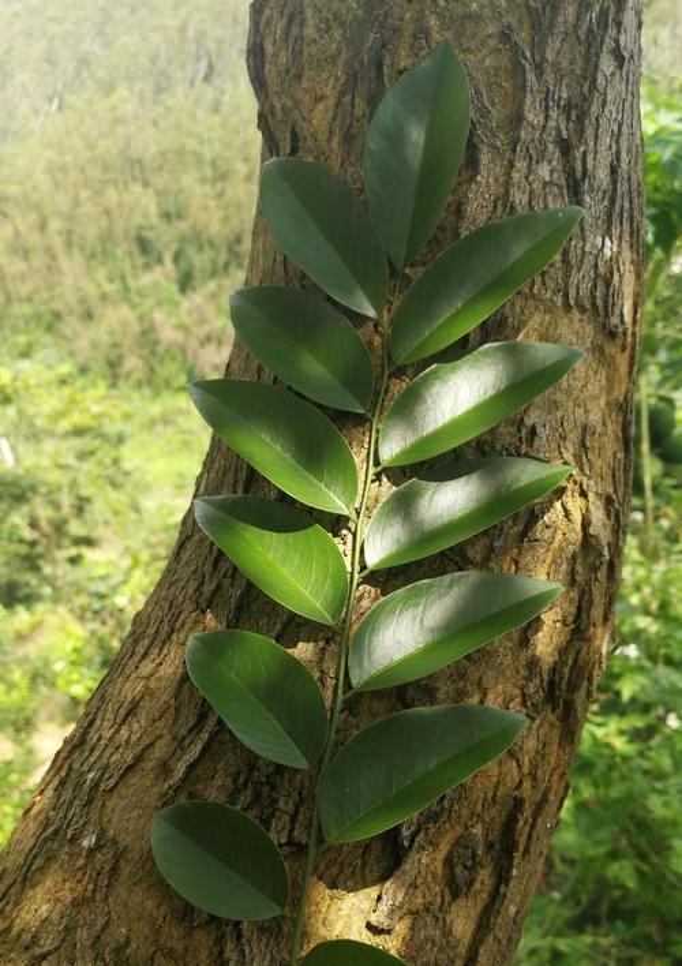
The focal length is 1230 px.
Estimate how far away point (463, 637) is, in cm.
40.3
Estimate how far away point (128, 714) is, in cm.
43.5
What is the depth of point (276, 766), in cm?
40.9
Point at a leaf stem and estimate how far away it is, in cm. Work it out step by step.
Position in the image: (344, 633)
Endpoints: (295, 961), (398, 279)
Apparent size = sqrt((398 - 295)^2 + (961 - 279)^2) = 690 px
True size ≈ 24.0 cm
Distance from the camera = focal length * true size / apparent size = 1230 * 24.0 / 690 = 42.8 cm
